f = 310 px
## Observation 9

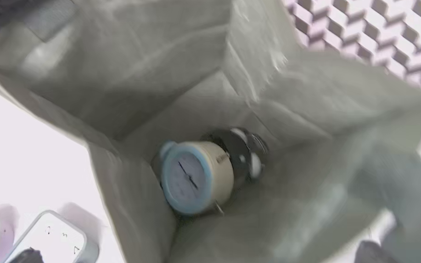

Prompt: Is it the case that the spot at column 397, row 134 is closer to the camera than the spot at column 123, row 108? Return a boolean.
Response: True

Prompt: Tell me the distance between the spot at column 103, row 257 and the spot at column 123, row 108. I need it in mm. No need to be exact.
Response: Around 193 mm, point to point.

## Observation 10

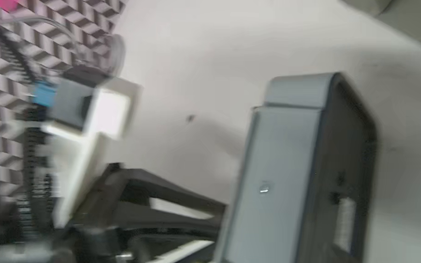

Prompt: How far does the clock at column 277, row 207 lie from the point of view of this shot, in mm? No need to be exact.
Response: That's 174 mm.

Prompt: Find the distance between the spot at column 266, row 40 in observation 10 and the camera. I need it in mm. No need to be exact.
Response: Approximately 326 mm.

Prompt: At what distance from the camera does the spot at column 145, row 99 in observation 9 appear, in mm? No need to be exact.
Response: Its depth is about 441 mm.

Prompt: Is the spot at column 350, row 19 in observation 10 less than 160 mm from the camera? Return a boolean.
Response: False

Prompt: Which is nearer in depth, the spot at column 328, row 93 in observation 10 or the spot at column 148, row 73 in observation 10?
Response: The spot at column 328, row 93 in observation 10, by the look of it.

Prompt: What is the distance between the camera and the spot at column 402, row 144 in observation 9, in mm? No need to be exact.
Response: The camera is 250 mm from the spot at column 402, row 144 in observation 9.

